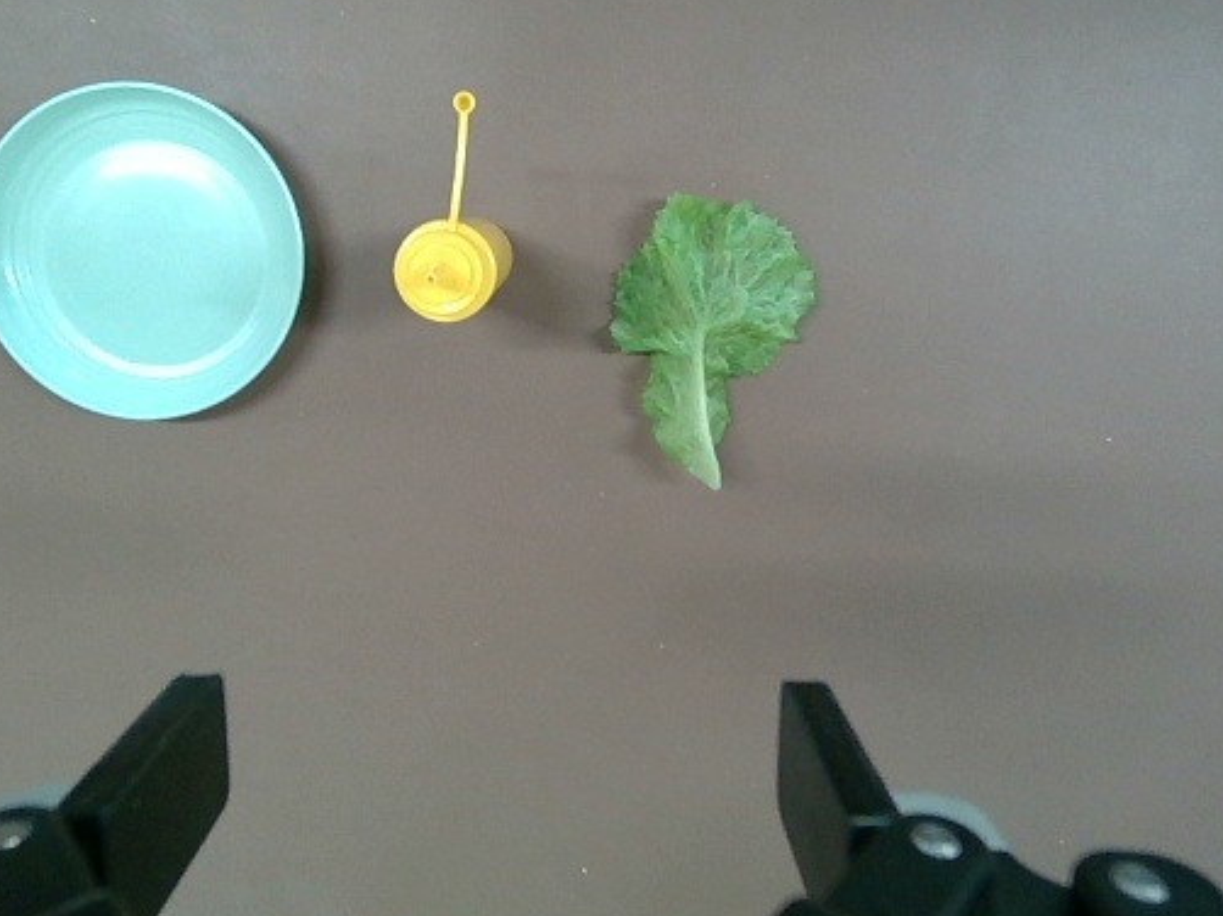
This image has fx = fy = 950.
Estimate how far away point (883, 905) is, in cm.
9.3
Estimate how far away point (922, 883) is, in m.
0.10
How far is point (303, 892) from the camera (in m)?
0.64
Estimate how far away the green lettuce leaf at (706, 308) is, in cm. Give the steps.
True size ≈ 14.0 cm
Edges: (651, 414), (758, 209)
Apparent size = √((758 − 651)² + (414 − 209)²) = 231 px
Depth = focal length × true size ÷ apparent size = 950 × 14.0 ÷ 231 = 57.6 cm
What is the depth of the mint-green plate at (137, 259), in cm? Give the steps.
True size ≈ 19.8 cm
Edges: (13, 127), (258, 372)
Apparent size = √((258 − 13)² + (372 − 127)²) = 346 px
Depth = focal length × true size ÷ apparent size = 950 × 19.8 ÷ 346 = 54.4 cm
